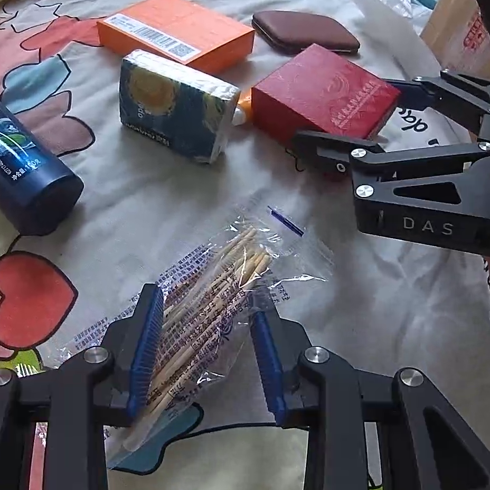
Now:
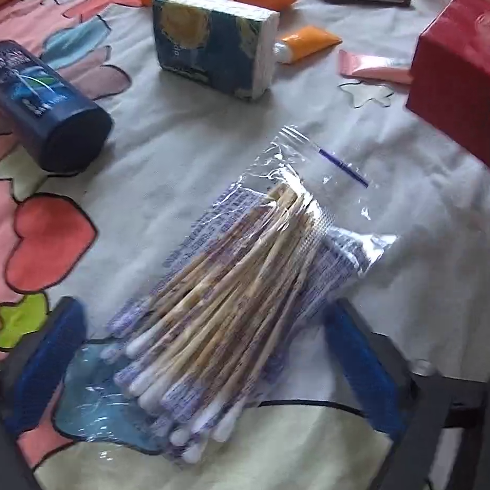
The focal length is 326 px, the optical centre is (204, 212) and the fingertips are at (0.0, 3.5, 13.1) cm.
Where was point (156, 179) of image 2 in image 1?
[127, 247]
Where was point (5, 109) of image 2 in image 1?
out of view
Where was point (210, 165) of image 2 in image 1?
[173, 234]
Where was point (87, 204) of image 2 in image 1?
[64, 266]
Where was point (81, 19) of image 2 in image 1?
[40, 55]
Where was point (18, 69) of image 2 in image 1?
out of view
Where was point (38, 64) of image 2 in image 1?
[5, 114]
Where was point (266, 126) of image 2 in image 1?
[221, 195]
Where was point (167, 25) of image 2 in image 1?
[135, 90]
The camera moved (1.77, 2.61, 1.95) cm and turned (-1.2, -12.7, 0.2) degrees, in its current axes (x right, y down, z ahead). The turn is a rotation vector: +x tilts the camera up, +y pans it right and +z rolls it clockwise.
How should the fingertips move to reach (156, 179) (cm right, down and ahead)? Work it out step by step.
Match in image 1: (127, 247)
Lens distortion: small
Corrected for the turn = (127, 247) rotated by (1.2, 12.7, -0.2) degrees = (201, 239)
Disparity in y = 239 - 179 = 60 px
Pixels from centre = 239 - 212 = 27 px
Depth = (focal length * move down - pixels from centre * move ahead) / disparity = (326 * 2.61 - 27 * 1.95) / 60 = (850.86 - 52.65) / 60 = 798.21 / 60 = 13.3 cm
Right of the camera = (x - centre x) * depth / focal length = (156 - 204) * 13.3 / 326 = -2.0 cm
Down from the camera = (y - centre y) * depth / focal length = (179 - 212) * 13.3 / 326 = -1.3 cm
From the fingertips = (right, down, depth) - fingertips = (-2.0, -1.3, 13.3) - (0.0, 3.5, 13.1) = (-2.0, -4.8, 0.2) cm
Would the fingertips close on that exact spot? no
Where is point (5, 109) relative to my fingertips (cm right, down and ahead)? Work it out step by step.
Match in image 1: out of view, so can't triangulate
Estimated depth ≈ 13.7 cm
Right of the camera ≈ -10.1 cm
Down from the camera ≈ -5.3 cm
From the fingertips = (right, down, depth) - fingertips = (-10.1, -5.3, 13.7) - (0.0, 3.5, 13.1) = (-10.1, -8.8, 0.6) cm
Would the fingertips close on that exact spot? no
